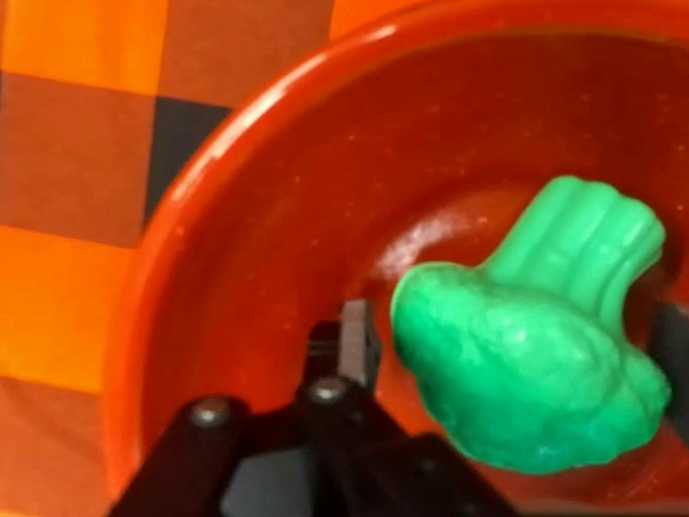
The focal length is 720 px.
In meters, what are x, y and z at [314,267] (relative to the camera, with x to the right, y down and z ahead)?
(-0.007, 0.002, 0.166)

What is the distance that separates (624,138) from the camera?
147mm

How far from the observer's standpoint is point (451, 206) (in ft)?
0.560

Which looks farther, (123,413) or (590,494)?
(590,494)

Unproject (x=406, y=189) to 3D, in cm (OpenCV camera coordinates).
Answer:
(1.4, -1.6, 16.4)

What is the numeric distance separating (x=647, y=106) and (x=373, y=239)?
2.66 inches

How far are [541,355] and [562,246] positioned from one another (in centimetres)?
2.7

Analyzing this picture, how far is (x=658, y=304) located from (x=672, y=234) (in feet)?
0.054

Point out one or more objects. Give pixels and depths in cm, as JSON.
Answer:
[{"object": "red bowl", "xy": [219, 146], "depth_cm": 12.5}, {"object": "broccoli toy", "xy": [534, 338], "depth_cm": 12.6}]

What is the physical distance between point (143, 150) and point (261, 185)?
0.062 metres

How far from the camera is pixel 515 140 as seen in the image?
153 millimetres

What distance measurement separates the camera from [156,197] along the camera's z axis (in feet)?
0.611

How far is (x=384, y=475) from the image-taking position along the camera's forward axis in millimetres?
95

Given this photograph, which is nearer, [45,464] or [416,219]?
[416,219]

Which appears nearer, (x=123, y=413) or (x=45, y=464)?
(x=123, y=413)

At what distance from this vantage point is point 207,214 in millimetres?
129

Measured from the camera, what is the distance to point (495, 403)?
0.432 feet

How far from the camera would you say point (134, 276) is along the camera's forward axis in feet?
0.430
